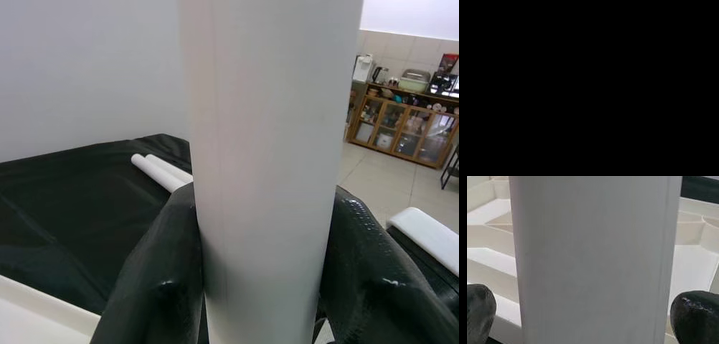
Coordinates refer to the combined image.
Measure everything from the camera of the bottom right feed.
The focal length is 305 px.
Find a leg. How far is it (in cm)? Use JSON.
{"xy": [591, 267], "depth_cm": 6.9}
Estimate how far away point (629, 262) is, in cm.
6.9
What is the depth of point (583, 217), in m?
0.064
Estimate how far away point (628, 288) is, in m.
0.071
